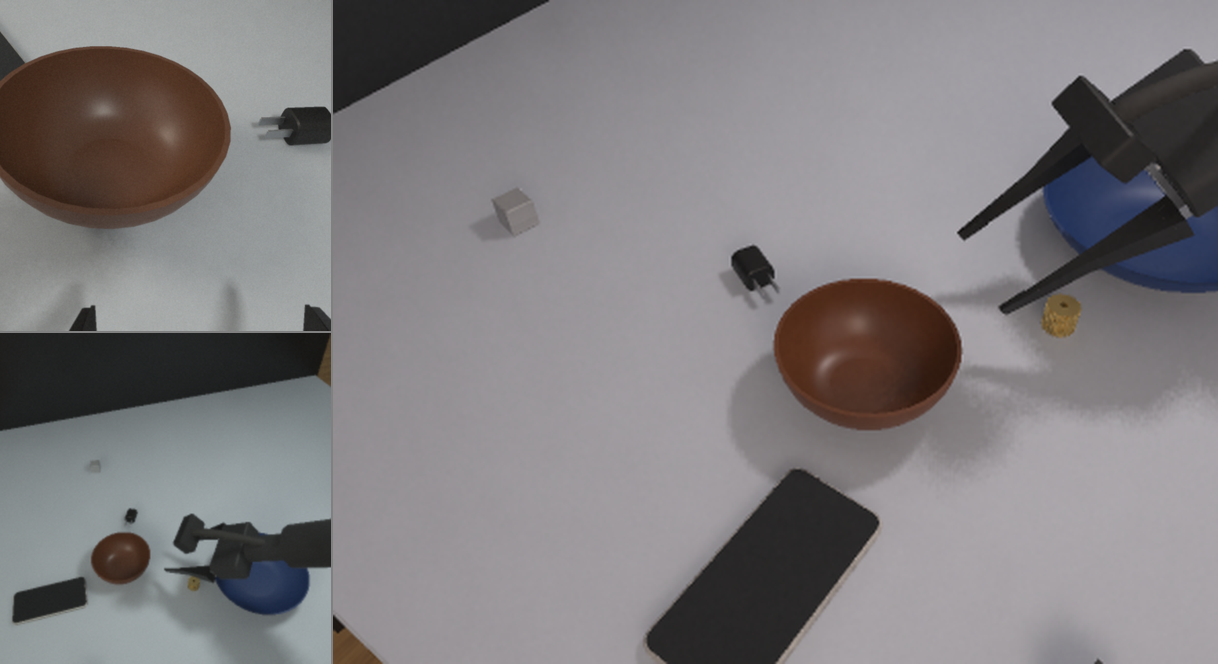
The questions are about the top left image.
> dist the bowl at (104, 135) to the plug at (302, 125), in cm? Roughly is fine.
13 centimeters
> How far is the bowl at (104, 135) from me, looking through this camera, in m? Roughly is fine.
0.22 meters
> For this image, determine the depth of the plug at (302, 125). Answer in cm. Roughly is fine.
23 centimeters
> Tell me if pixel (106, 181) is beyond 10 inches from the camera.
no
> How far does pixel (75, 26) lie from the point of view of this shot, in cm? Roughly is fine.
31 centimeters
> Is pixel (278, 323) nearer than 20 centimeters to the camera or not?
yes
